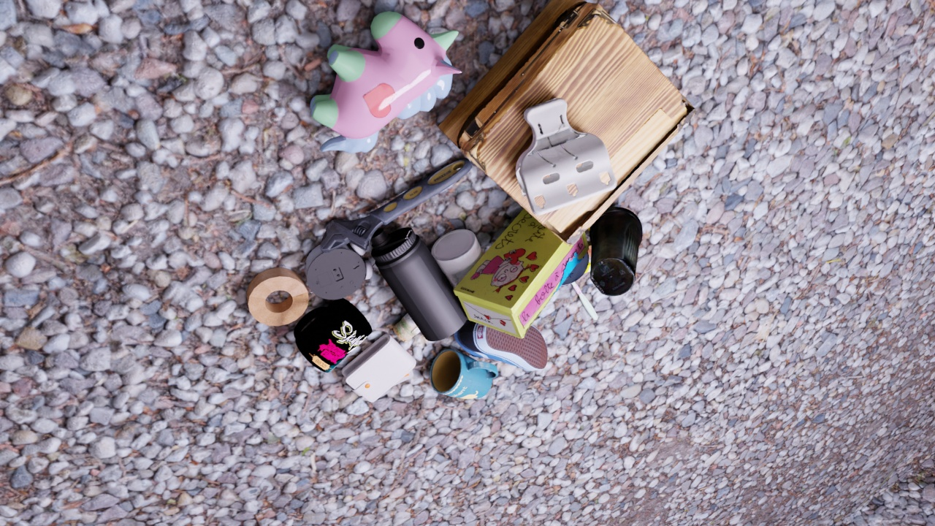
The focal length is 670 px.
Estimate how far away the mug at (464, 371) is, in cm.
127.2
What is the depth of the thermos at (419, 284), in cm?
109.1
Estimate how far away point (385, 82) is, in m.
0.864
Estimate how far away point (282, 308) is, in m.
1.056
